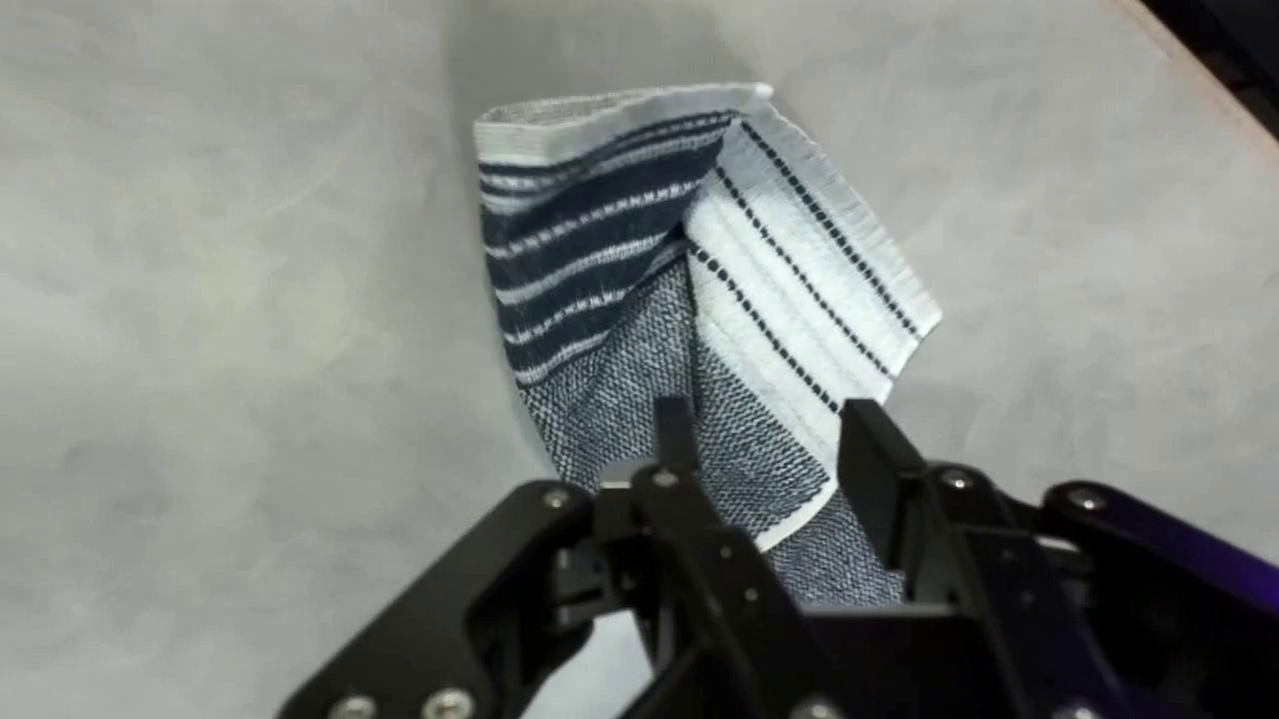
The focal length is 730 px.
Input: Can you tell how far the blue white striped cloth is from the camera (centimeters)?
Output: 31.5cm.
